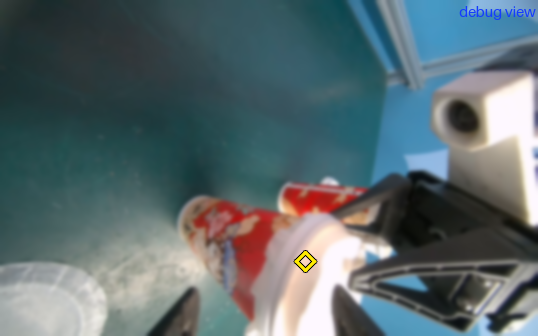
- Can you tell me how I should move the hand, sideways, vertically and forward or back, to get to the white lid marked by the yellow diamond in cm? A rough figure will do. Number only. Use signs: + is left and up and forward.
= -2, +1, +1
